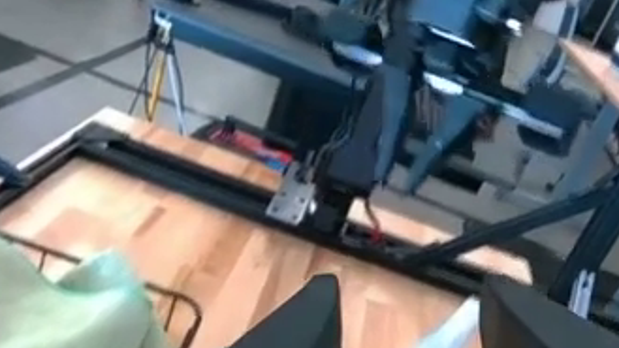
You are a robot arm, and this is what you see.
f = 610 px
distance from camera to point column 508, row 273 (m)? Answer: 0.971
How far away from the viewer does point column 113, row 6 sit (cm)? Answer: 430.4
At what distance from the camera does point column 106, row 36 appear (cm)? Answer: 377.8
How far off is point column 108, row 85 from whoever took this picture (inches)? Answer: 126.0
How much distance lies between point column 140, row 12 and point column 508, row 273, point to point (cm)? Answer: 392.1
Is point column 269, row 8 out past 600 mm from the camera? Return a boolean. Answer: True
